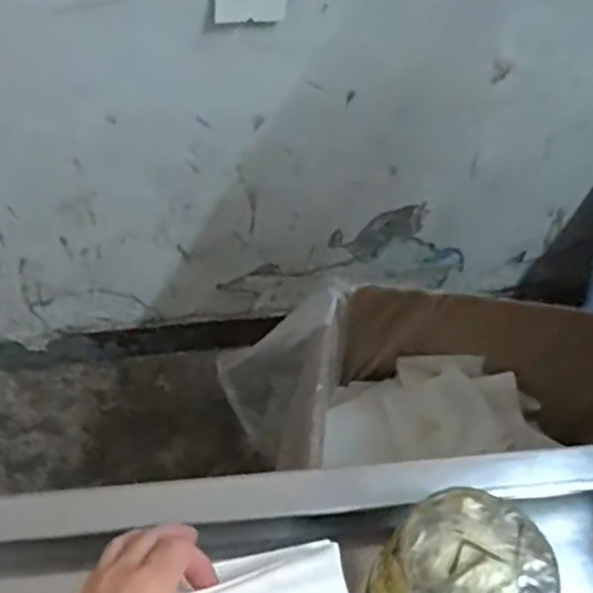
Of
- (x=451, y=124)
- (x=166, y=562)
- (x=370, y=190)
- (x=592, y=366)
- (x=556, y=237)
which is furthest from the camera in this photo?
(x=556, y=237)

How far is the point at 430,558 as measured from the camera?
43.5cm

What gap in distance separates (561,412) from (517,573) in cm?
61.8

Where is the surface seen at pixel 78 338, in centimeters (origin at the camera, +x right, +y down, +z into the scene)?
(-51.1, 9.9, 155.5)

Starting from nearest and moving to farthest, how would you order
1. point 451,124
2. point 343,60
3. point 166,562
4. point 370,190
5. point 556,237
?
1. point 166,562
2. point 343,60
3. point 451,124
4. point 370,190
5. point 556,237

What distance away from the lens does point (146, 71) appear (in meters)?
1.051

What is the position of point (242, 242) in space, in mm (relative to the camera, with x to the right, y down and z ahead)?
(-113, -109, 1399)

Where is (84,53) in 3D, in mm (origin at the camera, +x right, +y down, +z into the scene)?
(-323, -370, 1015)

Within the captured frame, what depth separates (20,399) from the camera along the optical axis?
159.7 cm

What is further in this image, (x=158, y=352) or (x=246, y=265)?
(x=158, y=352)

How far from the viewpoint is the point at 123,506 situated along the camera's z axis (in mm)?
496

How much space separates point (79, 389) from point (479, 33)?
1.151 m

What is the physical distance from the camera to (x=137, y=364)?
5.370 feet

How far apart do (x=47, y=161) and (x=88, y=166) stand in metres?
0.071

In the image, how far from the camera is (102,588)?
1.233 feet

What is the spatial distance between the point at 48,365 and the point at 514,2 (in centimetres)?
119.9

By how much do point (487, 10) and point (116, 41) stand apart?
53.8cm

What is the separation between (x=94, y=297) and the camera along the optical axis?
144.3 centimetres

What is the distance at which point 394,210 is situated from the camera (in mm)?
1408

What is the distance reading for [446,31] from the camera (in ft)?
3.430

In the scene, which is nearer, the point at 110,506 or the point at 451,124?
the point at 110,506

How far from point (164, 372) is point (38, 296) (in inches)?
15.06
